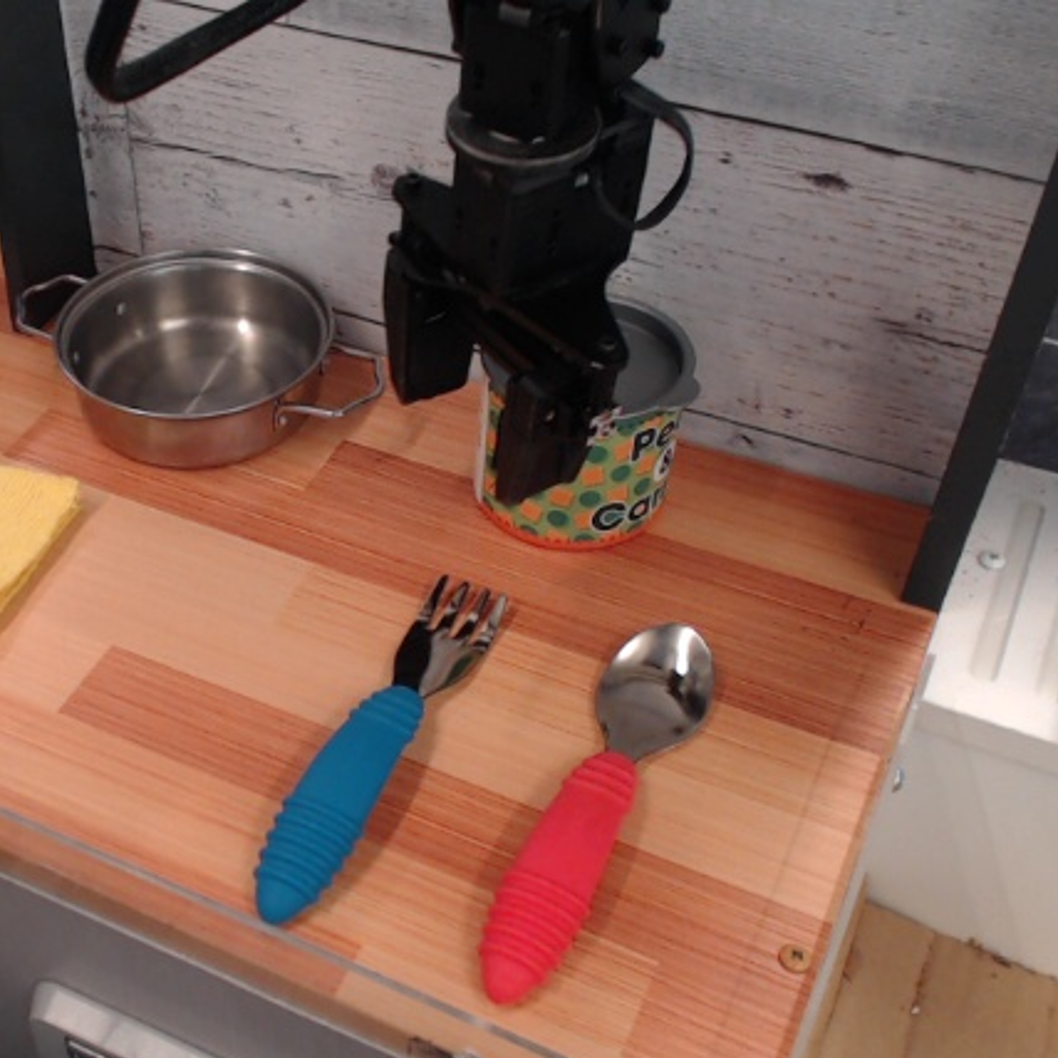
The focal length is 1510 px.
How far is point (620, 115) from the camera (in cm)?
39.5
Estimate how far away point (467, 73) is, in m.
0.379
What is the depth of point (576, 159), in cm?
38.4
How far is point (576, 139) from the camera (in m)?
0.383
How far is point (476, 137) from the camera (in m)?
0.383
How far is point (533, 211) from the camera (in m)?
0.396
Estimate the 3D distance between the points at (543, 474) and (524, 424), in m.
0.032
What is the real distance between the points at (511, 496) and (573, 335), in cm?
5.9
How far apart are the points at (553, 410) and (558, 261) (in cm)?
4.1
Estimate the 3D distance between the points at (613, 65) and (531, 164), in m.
0.030
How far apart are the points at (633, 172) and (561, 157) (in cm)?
3.6
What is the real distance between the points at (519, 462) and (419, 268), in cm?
6.9
